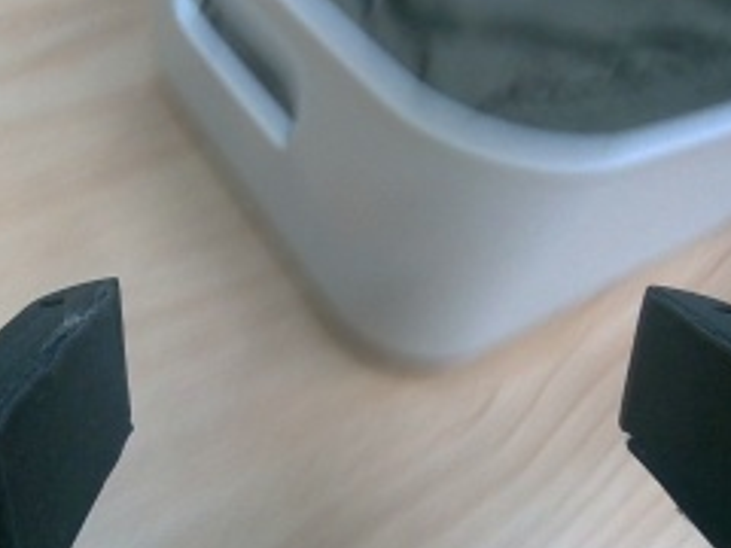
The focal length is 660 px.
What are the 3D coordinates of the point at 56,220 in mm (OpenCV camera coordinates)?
(-102, -18, 213)

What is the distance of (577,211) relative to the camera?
5.89 inches

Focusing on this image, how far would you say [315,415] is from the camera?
186 mm

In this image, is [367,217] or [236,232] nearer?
[367,217]

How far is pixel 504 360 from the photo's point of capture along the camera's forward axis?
0.21m

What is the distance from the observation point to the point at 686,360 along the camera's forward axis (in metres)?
0.09

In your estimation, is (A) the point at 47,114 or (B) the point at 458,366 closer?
(B) the point at 458,366

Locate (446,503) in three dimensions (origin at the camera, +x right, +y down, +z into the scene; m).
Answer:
(0.021, 0.061, 0.176)

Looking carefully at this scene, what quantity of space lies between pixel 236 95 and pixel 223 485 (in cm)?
11.3

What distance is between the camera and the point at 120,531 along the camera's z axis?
0.16m

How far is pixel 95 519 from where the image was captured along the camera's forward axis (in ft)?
0.52

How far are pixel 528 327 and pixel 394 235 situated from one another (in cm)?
7.4

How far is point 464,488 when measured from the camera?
0.589 ft

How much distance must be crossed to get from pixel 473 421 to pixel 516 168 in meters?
0.09

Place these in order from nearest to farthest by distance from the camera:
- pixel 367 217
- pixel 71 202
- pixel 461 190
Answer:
pixel 461 190, pixel 367 217, pixel 71 202

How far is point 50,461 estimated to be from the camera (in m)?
0.07

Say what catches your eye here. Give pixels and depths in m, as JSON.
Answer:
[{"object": "tub", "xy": [449, 220], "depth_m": 0.149}]

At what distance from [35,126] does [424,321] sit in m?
0.16
